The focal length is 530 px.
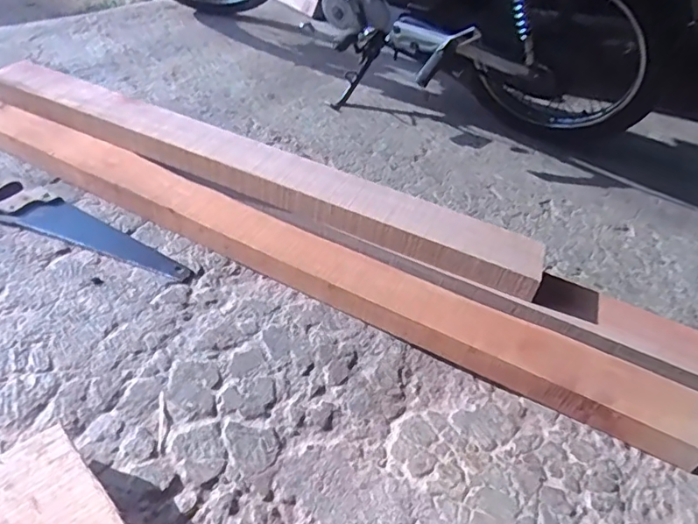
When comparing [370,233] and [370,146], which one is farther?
[370,146]

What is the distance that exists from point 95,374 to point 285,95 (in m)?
1.09

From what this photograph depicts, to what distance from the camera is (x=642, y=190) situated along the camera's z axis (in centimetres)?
153.2

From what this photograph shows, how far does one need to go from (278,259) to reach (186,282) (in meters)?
0.19

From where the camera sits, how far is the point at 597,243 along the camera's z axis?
1325 mm

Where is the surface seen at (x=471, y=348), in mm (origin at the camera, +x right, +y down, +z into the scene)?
(213, 151, 946)

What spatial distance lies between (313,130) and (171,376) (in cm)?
87.8

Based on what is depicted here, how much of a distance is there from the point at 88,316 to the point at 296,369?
39.1 centimetres

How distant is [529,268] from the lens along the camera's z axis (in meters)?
1.02

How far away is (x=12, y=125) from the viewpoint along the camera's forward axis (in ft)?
4.02

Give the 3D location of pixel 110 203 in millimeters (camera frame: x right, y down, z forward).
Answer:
(-534, -131, 1164)

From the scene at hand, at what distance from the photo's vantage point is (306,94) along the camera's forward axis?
1.68m

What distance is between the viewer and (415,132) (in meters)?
1.61

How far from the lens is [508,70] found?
1.47 meters

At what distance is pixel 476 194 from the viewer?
1.39m

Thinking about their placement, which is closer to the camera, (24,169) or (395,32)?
(24,169)

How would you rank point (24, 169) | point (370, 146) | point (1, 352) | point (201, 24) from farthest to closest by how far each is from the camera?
point (201, 24)
point (370, 146)
point (24, 169)
point (1, 352)

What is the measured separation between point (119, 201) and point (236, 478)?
0.68 metres

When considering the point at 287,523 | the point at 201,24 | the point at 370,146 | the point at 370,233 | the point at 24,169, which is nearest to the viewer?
the point at 287,523

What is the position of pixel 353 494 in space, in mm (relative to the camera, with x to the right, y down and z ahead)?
(6, 343, 788)

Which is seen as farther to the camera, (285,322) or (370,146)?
(370,146)

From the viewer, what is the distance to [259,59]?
1.83 metres

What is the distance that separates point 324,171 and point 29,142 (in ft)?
2.30
